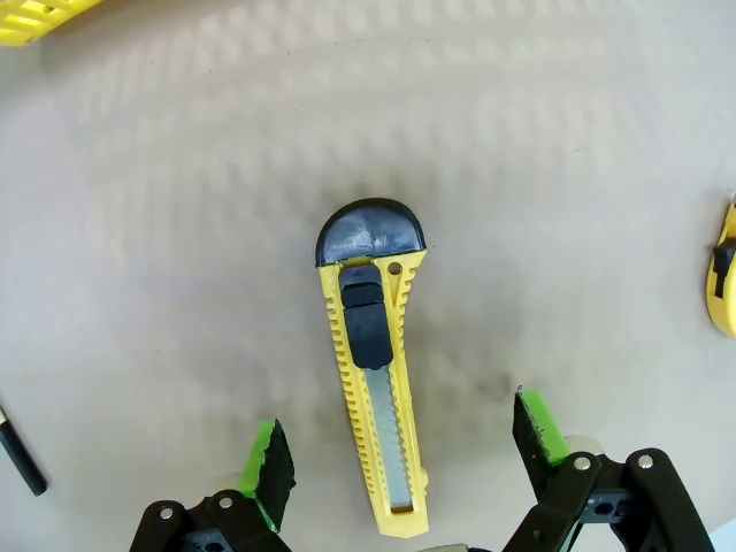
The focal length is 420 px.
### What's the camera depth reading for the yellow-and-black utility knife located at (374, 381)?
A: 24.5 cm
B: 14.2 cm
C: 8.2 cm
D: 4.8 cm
B

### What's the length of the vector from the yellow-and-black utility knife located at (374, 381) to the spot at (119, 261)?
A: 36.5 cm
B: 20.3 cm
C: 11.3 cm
C

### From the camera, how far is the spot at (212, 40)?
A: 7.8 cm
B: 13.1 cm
B

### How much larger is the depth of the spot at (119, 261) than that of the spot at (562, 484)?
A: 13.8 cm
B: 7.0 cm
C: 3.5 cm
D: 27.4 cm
B

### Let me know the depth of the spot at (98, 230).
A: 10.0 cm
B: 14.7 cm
B

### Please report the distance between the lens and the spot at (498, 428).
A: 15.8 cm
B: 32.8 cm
A

